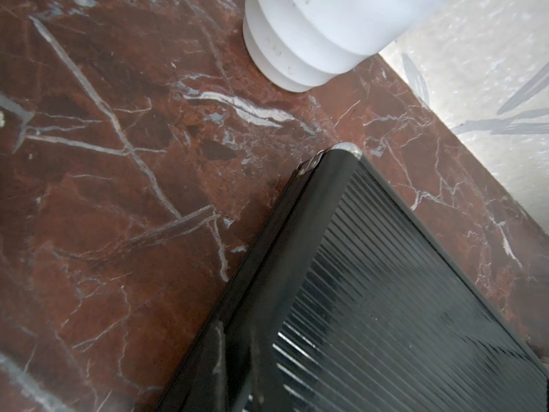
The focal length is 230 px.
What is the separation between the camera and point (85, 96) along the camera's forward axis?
0.430ft

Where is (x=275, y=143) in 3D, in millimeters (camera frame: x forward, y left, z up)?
(201, 0, 51)

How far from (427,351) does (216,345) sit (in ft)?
0.60

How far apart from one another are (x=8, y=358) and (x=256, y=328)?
4.80 inches

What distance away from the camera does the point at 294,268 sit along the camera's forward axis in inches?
4.38

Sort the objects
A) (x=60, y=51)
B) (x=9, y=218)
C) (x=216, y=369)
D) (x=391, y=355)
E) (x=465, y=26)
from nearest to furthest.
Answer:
(x=216, y=369), (x=9, y=218), (x=60, y=51), (x=391, y=355), (x=465, y=26)

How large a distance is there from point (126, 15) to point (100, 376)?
0.21 meters

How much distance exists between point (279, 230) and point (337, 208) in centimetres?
4.0

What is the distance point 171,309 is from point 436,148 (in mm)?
380

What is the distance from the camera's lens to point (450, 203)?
0.34 meters

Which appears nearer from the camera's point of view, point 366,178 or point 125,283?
point 125,283

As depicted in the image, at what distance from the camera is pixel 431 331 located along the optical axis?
0.19 m

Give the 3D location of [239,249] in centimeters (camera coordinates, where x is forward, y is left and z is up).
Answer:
(16.8, 2.6, -3.0)

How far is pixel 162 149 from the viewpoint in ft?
0.49

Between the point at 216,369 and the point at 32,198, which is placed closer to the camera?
the point at 216,369

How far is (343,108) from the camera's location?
0.26 meters

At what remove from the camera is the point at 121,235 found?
0.13 m

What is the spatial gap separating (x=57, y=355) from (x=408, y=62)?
0.46 meters

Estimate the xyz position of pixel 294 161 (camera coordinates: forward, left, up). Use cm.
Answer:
(20.9, -1.7, 3.7)

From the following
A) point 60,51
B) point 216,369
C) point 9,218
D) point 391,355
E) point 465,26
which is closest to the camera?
point 216,369

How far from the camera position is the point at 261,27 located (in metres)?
0.17

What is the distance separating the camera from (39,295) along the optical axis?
0.11m

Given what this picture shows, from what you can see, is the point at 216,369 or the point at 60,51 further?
the point at 60,51
